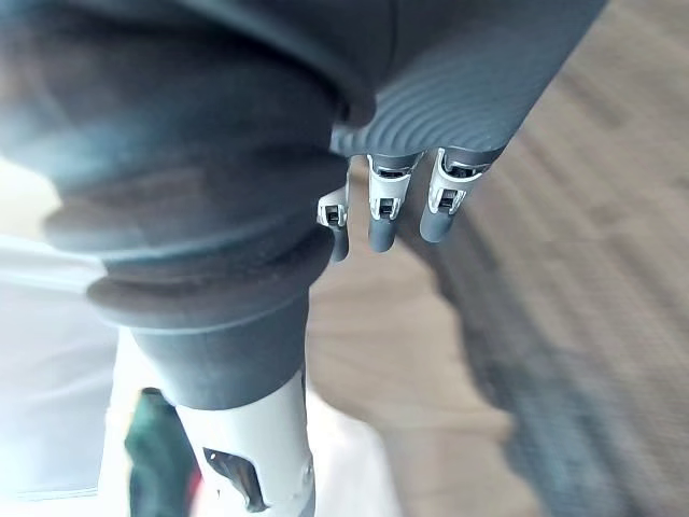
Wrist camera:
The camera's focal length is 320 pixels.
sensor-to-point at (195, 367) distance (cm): 6.3
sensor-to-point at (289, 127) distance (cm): 5.3
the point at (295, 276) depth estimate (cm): 6.5
